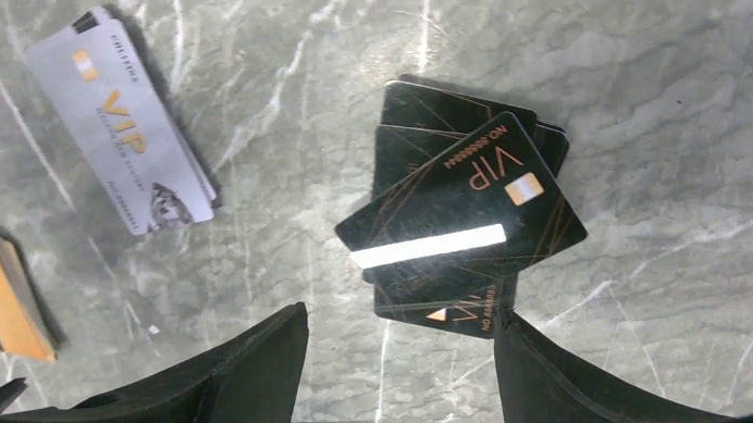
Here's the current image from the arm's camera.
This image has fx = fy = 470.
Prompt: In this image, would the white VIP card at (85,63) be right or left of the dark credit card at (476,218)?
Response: left

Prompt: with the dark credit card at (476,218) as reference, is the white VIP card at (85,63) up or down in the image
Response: up

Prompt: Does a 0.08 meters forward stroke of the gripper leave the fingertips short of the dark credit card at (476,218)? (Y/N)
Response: N

